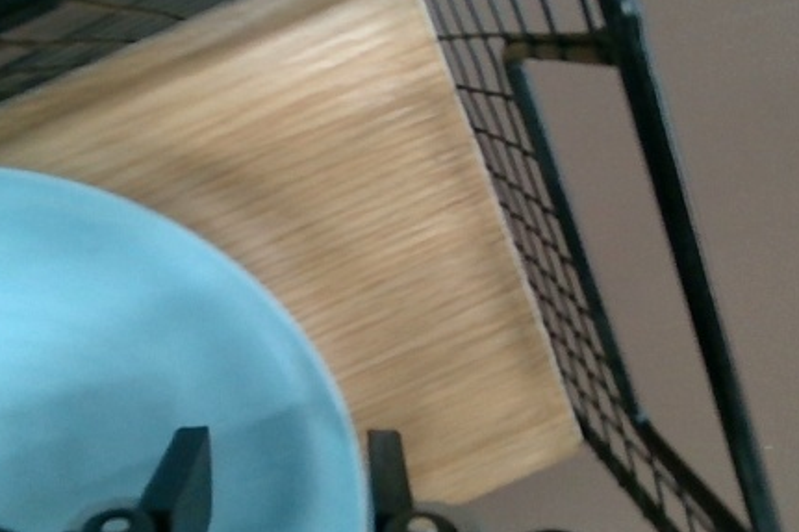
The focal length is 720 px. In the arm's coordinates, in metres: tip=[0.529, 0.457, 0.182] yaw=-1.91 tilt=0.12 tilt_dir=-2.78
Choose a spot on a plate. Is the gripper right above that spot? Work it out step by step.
Plate: pixel (19, 358)
Spot straight below the gripper: (290, 431)
Offset right in the image ≈ -0.068 m
Offset up in the image ≈ 0.021 m
Image right, in the arm's axes = (cos(yaw), sin(yaw)) = (cos(-1.91), sin(-1.91)) = (-0.333, -0.943)
Image up, in the arm's axes = (-sin(yaw), cos(yaw)) = (0.943, -0.333)
Move = offset right · image right + offset up · image up = -0.068 · (-0.333, -0.943) + 0.021 · (0.943, -0.333) = (0.042, 0.057) m
Goal = tip + move = (0.529, 0.457) + (0.042, 0.057) = (0.571, 0.514) m
Length of the move = √(0.042² + 0.057²) = 0.071 m
Lined up (within 0.02 m)? 0.071 ≥ 0.02, so no
